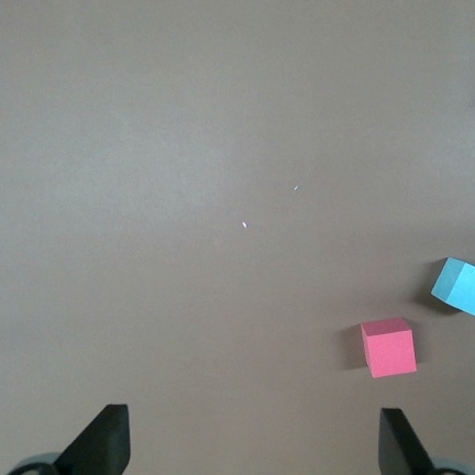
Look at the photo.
Horizontally speaking, is the pink block right of the tool tip? Answer yes or no. Answer: yes
How much more forward travel do the fingers need to be level with the pink block? Answer: ~15.9 inches
